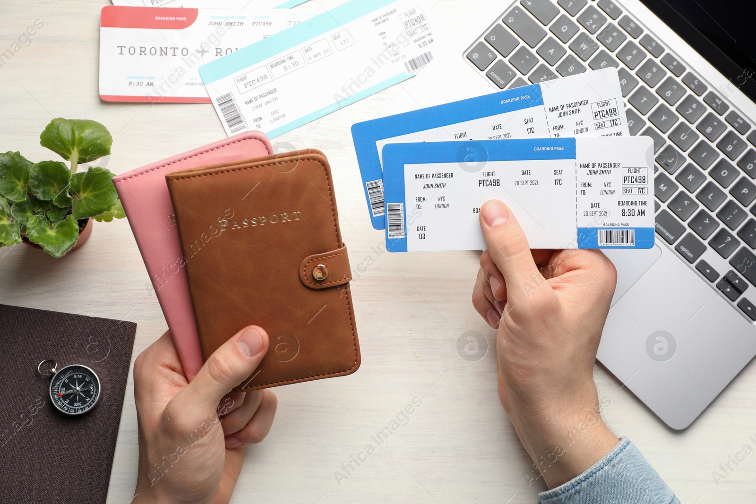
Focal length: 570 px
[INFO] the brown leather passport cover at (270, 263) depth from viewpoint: 352 millimetres
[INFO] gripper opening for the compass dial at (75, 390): 39 millimetres
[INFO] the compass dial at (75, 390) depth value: 423 millimetres
